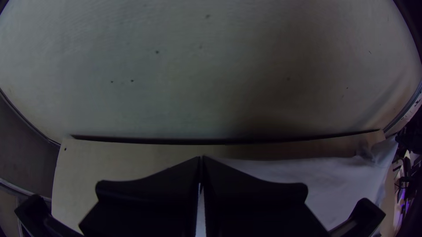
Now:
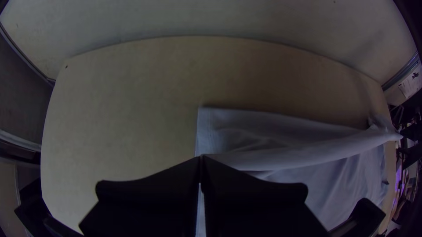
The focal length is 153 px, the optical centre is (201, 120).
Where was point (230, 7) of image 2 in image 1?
[229, 116]
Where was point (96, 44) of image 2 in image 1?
[92, 132]
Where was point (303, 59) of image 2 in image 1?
[305, 148]
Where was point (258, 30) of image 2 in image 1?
[260, 132]
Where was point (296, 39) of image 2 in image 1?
[300, 131]
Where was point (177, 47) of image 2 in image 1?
[173, 159]
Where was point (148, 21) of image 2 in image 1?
[141, 126]
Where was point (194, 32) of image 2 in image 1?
[190, 136]
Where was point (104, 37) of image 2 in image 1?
[99, 129]
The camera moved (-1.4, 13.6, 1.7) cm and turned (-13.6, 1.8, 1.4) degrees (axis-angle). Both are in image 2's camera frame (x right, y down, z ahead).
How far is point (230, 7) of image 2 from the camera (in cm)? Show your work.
Match in image 1: (229, 116)
Lens distortion: too large to triangulate
Depth by eye: about 20.6 cm
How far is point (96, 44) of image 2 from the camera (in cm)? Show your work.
Match in image 1: (92, 132)
Lens distortion: too large to triangulate
Depth by eye: about 24.1 cm
